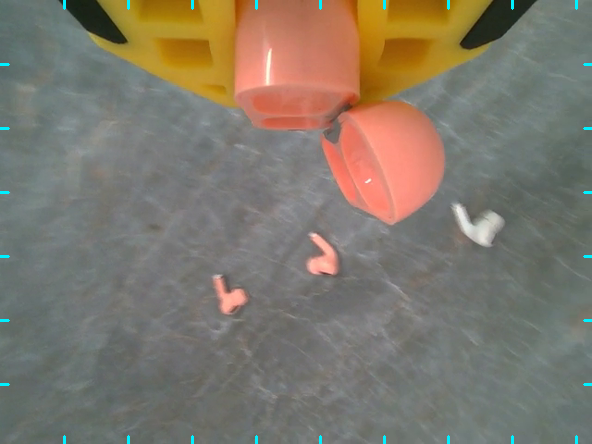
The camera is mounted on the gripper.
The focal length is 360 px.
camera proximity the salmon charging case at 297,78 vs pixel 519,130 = The salmon charging case at 297,78
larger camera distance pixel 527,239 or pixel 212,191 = Pixel 212,191
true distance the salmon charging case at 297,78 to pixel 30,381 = 18.5 in
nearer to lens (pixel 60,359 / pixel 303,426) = Pixel 303,426
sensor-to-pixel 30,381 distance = 14.9 in
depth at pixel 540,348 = 9.9 in
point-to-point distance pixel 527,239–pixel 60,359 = 16.9 in
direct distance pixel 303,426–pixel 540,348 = 7.7 in
